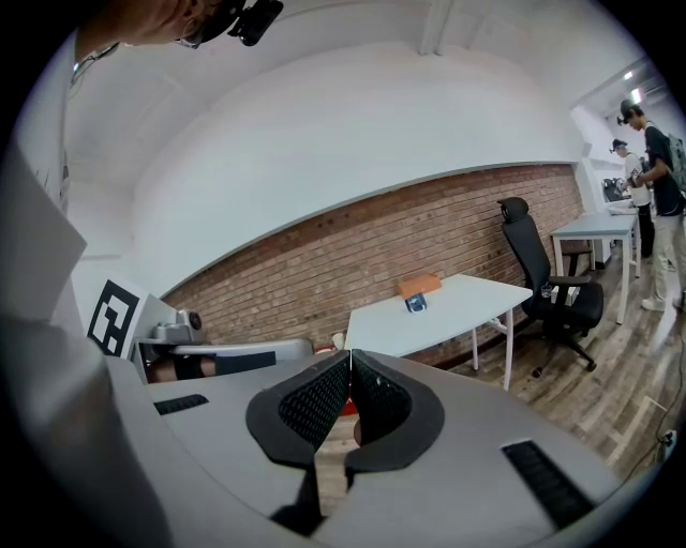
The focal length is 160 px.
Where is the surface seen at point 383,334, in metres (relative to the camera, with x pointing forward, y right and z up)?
(0.643, 0.146, -0.261)

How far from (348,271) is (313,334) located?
541 millimetres

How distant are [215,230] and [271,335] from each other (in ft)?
2.98

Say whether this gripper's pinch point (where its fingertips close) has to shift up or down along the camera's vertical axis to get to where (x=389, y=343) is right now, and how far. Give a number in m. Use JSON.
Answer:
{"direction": "down", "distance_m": 0.210}

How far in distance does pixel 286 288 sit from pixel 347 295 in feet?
1.47

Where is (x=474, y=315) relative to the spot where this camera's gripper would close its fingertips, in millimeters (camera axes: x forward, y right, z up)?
(391, 470, -106)

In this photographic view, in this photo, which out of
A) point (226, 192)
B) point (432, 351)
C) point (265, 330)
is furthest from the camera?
point (265, 330)

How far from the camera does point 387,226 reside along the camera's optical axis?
103.5 cm

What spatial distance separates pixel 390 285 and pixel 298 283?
0.64 meters

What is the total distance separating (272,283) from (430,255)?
1139mm

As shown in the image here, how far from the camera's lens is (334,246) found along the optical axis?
1077 millimetres

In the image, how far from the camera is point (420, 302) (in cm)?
70.5

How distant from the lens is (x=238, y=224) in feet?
3.14

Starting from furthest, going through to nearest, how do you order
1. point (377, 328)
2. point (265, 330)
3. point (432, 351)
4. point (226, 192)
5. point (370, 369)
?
1. point (265, 330)
2. point (432, 351)
3. point (226, 192)
4. point (377, 328)
5. point (370, 369)

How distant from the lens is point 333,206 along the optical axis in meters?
0.94

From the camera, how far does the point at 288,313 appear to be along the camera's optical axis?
3.760 feet

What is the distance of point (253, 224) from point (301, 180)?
1.387 ft

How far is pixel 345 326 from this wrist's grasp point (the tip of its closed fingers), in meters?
1.06

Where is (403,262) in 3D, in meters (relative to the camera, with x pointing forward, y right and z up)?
(1.045, 0.369, 0.062)

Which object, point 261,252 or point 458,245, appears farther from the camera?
point 261,252

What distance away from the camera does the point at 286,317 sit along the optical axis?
1.15 metres

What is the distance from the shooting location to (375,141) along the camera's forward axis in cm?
84.8

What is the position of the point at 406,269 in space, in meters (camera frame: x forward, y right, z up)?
(1.047, 0.392, 0.019)

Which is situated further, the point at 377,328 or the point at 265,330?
the point at 265,330

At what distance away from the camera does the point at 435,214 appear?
997 mm

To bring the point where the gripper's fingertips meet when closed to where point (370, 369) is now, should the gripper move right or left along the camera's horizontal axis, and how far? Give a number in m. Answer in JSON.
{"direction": "right", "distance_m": 0.020}

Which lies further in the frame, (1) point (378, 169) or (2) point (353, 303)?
(2) point (353, 303)
